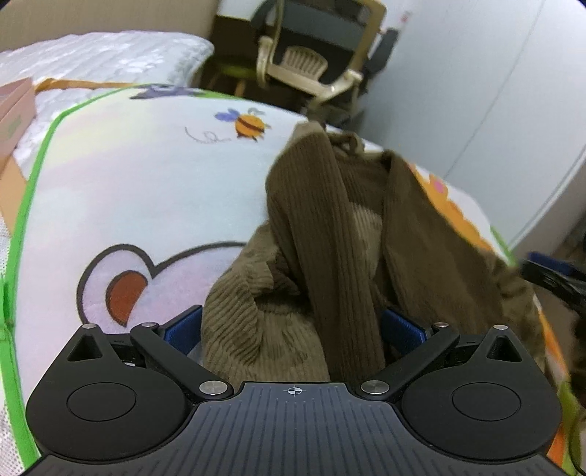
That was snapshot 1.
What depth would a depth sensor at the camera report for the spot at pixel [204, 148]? Somewhere near 26.6 cm.
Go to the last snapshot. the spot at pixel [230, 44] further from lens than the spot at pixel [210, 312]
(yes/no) Yes.
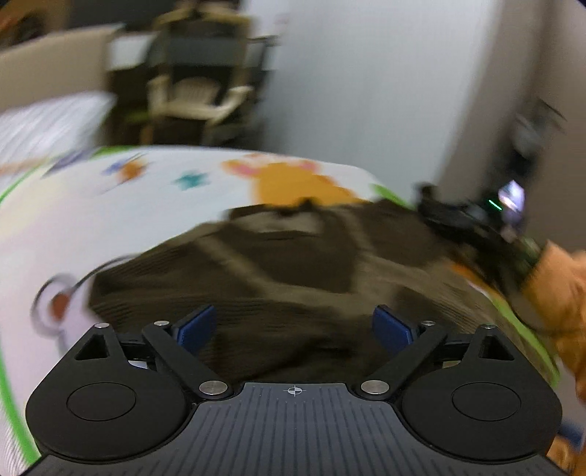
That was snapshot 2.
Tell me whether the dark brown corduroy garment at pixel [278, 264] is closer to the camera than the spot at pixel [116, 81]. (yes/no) Yes.
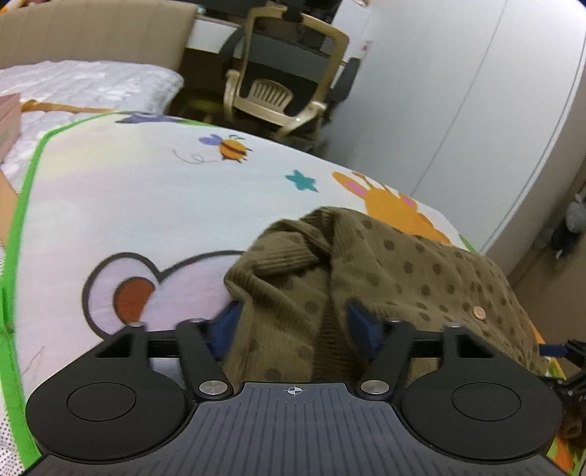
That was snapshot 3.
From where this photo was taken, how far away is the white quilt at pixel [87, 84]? Close to 47.7 cm.
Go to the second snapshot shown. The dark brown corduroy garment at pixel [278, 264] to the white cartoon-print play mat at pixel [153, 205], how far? Estimated: 19.1 cm.
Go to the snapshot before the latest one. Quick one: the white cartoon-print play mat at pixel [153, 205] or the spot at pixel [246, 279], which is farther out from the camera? the white cartoon-print play mat at pixel [153, 205]
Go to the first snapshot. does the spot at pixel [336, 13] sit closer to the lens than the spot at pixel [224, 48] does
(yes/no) Yes.
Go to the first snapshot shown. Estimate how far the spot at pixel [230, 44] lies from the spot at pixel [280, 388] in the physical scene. Somewhere around 162.5 cm.
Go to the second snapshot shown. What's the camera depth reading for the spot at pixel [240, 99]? Roughly 106.9 cm from the viewpoint.
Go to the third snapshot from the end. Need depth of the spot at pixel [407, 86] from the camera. 112.4 cm, roughly.
